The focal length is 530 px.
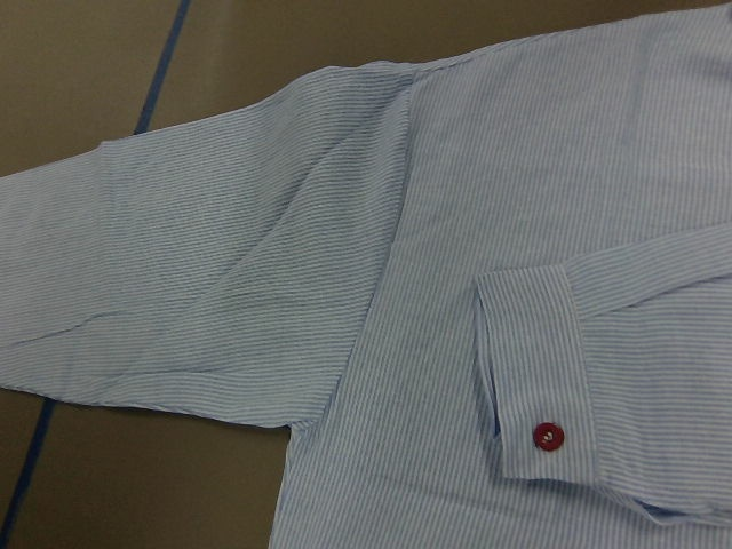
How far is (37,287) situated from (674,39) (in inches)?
16.59

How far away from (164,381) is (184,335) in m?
0.029

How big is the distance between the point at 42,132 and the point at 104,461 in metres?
0.254

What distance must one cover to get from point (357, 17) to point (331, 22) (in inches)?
0.73

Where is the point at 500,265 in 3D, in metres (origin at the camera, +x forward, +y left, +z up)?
(0.277, -0.070, 0.004)

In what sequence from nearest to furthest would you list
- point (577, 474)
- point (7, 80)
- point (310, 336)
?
1. point (577, 474)
2. point (310, 336)
3. point (7, 80)

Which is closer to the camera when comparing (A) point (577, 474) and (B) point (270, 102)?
(A) point (577, 474)

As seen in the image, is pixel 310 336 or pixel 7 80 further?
pixel 7 80

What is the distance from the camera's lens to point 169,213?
0.346 metres

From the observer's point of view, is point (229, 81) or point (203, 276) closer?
point (203, 276)

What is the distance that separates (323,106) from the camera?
1.088 ft

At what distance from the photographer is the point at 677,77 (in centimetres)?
28.1

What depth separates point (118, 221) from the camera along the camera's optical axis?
1.167 ft

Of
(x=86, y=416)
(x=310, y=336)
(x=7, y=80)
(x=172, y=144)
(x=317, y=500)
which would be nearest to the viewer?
(x=317, y=500)

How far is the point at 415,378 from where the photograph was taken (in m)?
0.272

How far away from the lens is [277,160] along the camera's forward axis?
33.3 centimetres

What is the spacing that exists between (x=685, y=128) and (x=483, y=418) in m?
0.182

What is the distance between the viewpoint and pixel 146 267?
0.339 m

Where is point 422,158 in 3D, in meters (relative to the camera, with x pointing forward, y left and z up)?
(0.308, -0.032, 0.067)

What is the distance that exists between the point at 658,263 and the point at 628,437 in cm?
8.4

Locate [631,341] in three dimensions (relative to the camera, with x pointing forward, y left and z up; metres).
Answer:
(0.250, -0.125, -0.032)

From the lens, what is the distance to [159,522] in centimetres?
29.0

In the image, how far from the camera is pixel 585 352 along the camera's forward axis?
9.99 inches
